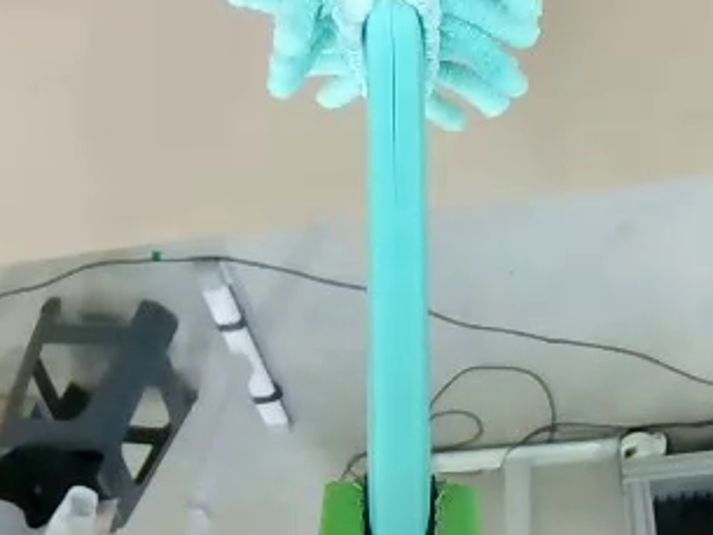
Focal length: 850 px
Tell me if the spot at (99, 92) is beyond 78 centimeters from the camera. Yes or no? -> no
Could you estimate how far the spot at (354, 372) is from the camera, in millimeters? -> Close to 1866 millimeters.
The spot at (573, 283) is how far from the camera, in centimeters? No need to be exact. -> 161 centimeters from the camera.
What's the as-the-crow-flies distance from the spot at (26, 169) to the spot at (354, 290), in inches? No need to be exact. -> Looks like 47 inches.
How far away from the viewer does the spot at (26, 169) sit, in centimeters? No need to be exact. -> Depth: 54 centimeters.
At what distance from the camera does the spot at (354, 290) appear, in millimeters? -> Roughly 1722 millimeters.
